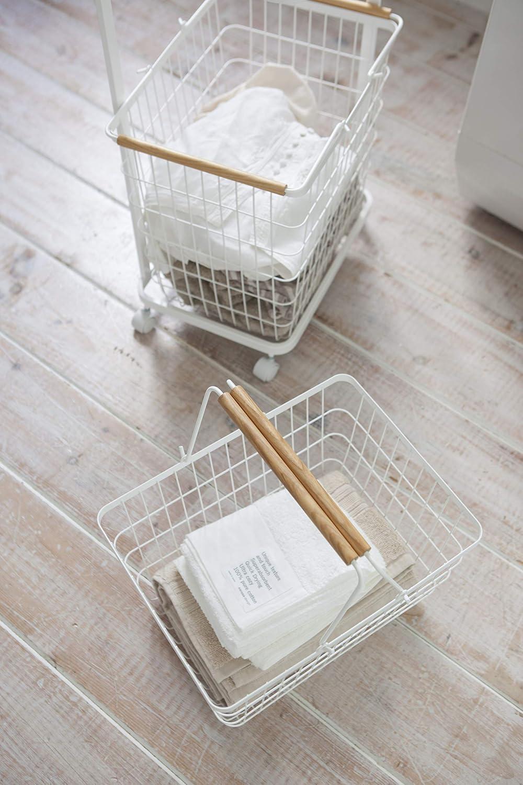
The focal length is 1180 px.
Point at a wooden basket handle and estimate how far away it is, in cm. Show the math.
Pixel: (301, 471)
Endpoints: (234, 388), (365, 552)
Size in pixels = √((365 − 234)² + (552 − 388)²) = 210 px
Physical size ≈ 19.5 cm
Distance from the camera = focal length × physical size ÷ size in pixels = 1180 × 19.5 ÷ 210 = 109.6 cm
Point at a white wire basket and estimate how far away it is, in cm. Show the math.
Pixel: (246, 480)
Endpoints: (114, 549), (443, 480)
Size in pixels = √((443 − 114)² + (549 − 480)²) = 336 px
Physical size ≈ 41.2 cm
Distance from the camera = focal length × physical size ÷ size in pixels = 1180 × 41.2 ÷ 336 = 144.7 cm
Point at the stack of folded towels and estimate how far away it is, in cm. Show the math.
Pixel: (271, 589)
Endpoints: (175, 636), (391, 527)
Size in pixels = √((391 − 175)² + (636 − 527)²) = 242 px
Physical size ≈ 26.1 cm
Distance from the camera = focal length × physical size ÷ size in pixels = 1180 × 26.1 ÷ 242 = 127.3 cm
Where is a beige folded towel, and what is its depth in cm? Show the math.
Pixel: (241, 669)
Endpoints: (189, 654), (398, 537)
Size in pixels = √((398 − 189)² + (654 − 537)²) = 240 px
Physical size ≈ 26.6 cm
Distance from the camera = focal length × physical size ÷ size in pixels = 1180 × 26.6 ÷ 240 = 130.8 cm
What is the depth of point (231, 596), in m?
1.249
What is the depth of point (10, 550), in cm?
143.2
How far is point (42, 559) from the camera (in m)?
1.426
